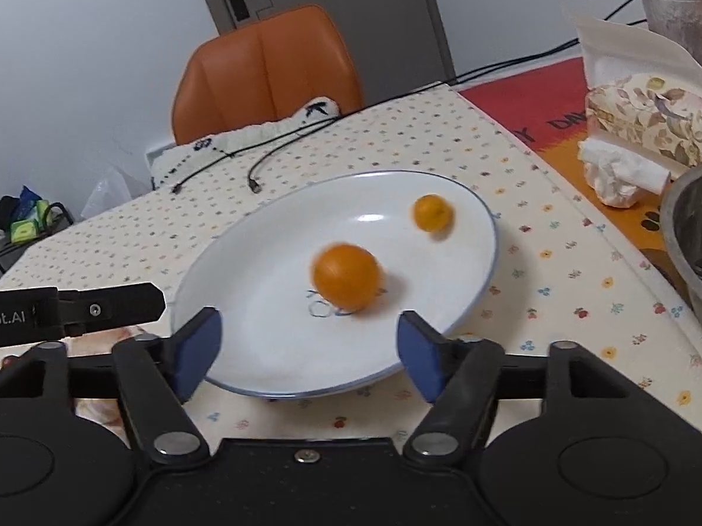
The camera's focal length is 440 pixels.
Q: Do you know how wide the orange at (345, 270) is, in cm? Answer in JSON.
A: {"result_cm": 4.0}
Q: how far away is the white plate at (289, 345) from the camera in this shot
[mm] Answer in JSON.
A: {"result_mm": 254}
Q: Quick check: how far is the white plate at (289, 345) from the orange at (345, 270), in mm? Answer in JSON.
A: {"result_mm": 57}
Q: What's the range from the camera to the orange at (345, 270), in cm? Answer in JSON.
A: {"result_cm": 24.5}
